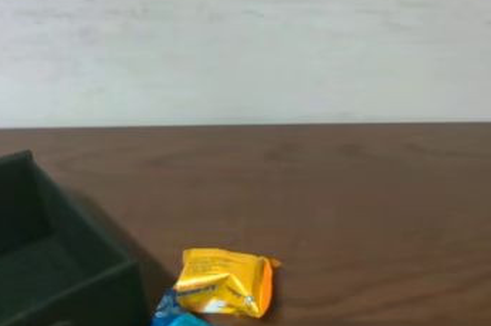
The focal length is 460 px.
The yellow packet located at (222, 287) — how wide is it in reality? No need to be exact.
4 centimeters.
